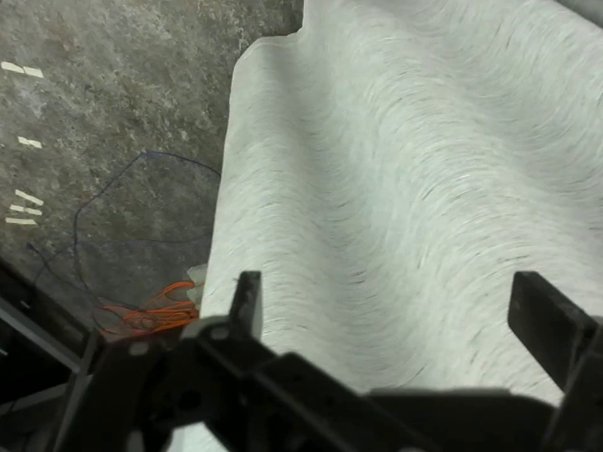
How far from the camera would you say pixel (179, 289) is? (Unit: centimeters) Approximately 229.0 centimeters.
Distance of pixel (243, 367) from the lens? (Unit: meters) Pixel (243, 367) sits about 0.099 meters away.
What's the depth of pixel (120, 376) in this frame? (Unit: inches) I'd say 3.8 inches.
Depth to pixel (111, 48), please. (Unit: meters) It's 1.501 meters away.
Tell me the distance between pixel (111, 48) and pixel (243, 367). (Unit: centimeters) Approximately 164.7 centimeters.
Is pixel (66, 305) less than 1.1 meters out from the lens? no
